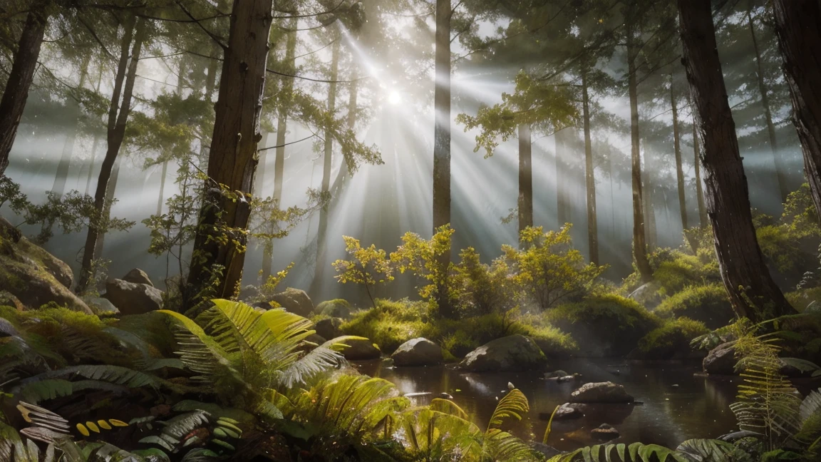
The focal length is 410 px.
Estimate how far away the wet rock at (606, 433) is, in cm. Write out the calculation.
Opposite edges: (590, 433), (619, 433)
Actual size ≈ 24.5 cm
Apparent size = 619 − 590 = 29 px
Distance from the camera = focal length × actual size ÷ apparent size = 410 × 24.5 ÷ 29 = 346.4 cm
